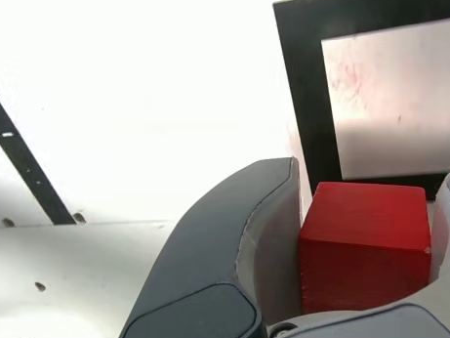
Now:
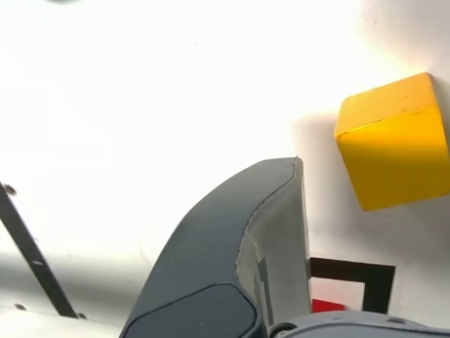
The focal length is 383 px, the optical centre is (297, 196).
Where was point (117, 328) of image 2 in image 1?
[124, 228]
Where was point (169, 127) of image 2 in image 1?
out of view
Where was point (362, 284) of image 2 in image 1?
out of view
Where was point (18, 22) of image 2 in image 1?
out of view
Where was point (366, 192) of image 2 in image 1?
out of view
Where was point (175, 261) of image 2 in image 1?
on the gripper
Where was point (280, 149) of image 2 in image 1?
out of view
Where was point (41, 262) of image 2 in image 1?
[11, 132]
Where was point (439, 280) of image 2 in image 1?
out of view
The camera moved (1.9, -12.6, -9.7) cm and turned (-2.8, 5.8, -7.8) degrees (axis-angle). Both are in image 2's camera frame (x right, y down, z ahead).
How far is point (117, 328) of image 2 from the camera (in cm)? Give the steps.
Match in image 1: (124, 228)
Lens distortion: small
Corrected for the turn = (124, 228) rotated by (2.8, -5.8, 7.8) degrees = (74, 183)
Parallax in y = 183 - 328 = -145 px
Pixels from centre = 183 - 196 = -13 px
Depth = (focal length * move down - pixels from centre * move ahead) / parallax = (383 * (-12.6) - (-13) * (-9.7)) / (-145) = (-4825.8 - 126.1) / (-145) = -4951.9 / (-145) = 34.2 cm
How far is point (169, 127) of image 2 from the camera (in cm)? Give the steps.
Match in image 1: out of view, so can't triangulate
Depth ~ 20.9 cm
